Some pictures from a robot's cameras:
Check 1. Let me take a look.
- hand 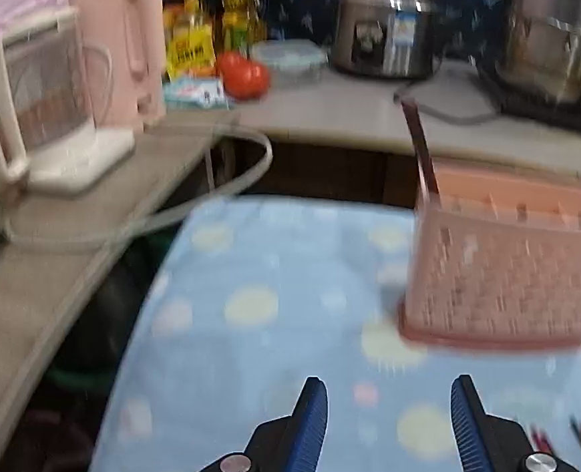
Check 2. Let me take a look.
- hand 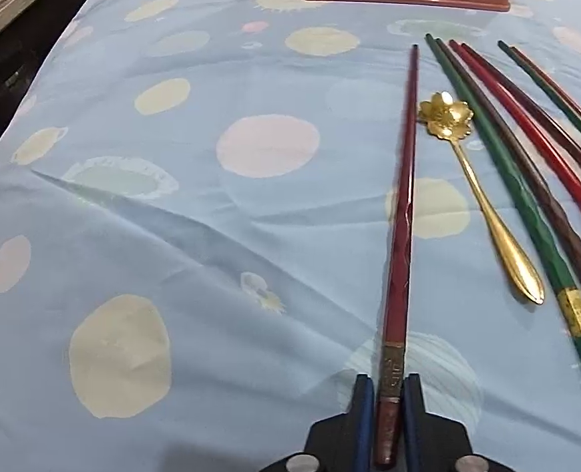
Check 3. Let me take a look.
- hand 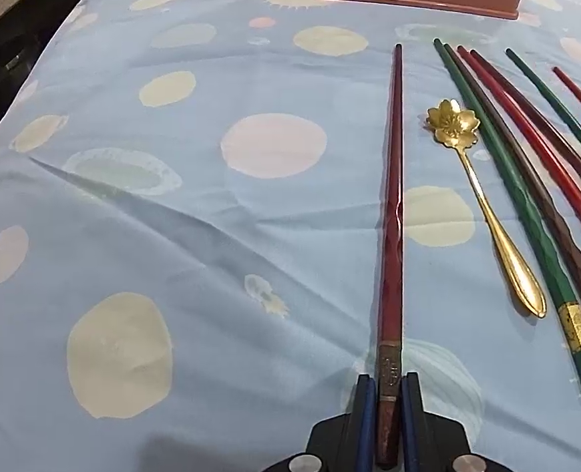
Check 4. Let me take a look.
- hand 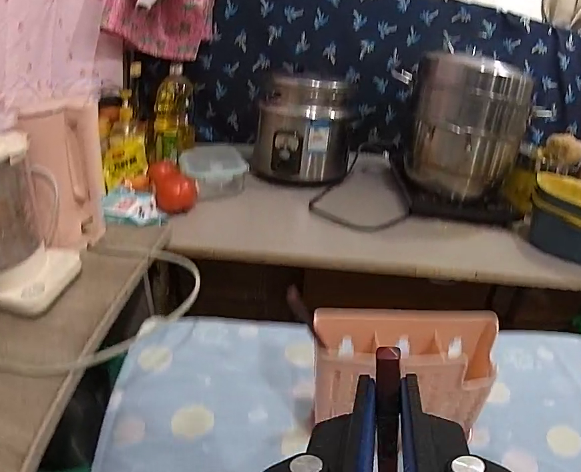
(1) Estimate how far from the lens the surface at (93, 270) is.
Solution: 59.4 cm.
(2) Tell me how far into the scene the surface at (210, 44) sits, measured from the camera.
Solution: 112.3 cm.
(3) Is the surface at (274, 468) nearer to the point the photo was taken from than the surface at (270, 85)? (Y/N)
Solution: Y.
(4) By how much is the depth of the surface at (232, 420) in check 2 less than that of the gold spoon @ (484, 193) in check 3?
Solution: 4.8 cm.
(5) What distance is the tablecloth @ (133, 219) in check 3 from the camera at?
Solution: 16.7 cm.
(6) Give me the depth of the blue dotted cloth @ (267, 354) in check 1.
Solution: 34.0 cm.
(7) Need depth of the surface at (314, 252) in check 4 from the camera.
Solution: 72.0 cm.
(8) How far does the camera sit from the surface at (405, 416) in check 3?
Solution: 9.3 cm.
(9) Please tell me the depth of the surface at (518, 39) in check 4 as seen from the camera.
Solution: 97.5 cm.
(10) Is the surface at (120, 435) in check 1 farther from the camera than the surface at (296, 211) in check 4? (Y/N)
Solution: N.
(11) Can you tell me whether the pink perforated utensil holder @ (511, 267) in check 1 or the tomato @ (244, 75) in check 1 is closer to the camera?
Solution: The pink perforated utensil holder.
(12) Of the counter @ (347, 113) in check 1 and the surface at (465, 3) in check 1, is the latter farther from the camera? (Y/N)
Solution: Y.
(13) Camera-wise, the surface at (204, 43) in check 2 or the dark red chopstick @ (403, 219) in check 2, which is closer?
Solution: The dark red chopstick @ (403, 219) in check 2.
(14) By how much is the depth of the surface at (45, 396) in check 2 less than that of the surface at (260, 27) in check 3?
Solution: 13.5 cm.
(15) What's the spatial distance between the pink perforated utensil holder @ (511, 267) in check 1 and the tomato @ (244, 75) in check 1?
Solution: 61.9 cm.
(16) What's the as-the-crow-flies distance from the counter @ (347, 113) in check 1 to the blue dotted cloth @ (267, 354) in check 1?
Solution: 48.4 cm.
